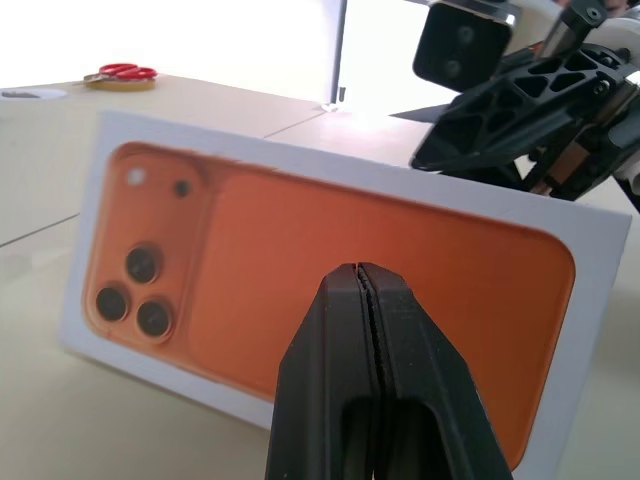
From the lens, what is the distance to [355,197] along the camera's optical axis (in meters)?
0.124

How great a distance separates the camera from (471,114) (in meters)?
0.131

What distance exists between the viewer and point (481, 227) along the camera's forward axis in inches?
4.44

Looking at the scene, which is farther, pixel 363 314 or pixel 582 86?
pixel 582 86

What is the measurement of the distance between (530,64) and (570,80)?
15 mm

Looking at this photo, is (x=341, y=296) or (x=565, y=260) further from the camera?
(x=565, y=260)

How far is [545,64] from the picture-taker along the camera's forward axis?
135mm

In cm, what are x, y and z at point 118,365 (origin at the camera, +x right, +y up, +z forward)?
(-7.9, -4.8, 15.4)

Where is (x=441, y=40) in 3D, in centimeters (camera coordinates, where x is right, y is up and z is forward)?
(5.6, 9.5, 18.3)

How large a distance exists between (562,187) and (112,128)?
174 millimetres

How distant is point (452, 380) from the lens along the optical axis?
0.060m

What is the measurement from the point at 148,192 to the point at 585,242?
0.143 m

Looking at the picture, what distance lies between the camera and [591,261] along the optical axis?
0.107 meters

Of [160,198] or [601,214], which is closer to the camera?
[601,214]

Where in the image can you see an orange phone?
[290,240]

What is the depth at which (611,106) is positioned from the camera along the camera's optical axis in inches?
5.27

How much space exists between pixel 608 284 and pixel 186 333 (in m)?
0.136

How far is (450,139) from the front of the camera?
13.2 cm
